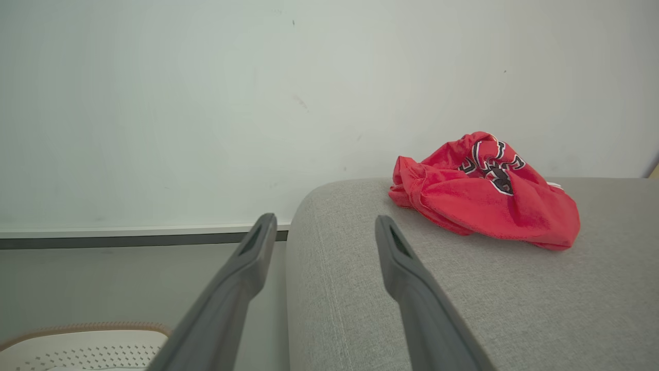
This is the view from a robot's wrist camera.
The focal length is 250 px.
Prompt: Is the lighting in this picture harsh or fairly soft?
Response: The lighting is fairly soft and even.

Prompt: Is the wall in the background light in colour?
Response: Yes, the wall is a pale, whitish colour.

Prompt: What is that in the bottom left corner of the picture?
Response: A white object with small holes and a tan rim

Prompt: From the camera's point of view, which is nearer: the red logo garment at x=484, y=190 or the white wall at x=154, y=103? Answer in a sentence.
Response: I'd say the red logo garment.

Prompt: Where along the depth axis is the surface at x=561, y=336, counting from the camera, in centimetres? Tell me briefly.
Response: 19.9 cm.

